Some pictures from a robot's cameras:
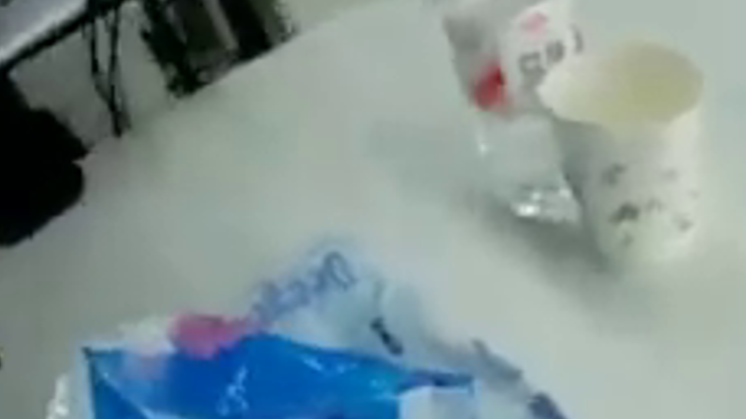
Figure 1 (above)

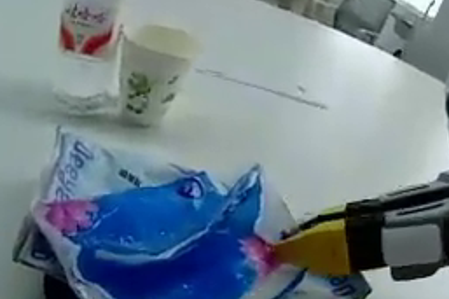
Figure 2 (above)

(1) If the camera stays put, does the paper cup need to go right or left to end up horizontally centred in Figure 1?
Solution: left
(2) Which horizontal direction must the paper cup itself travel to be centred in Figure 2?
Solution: right
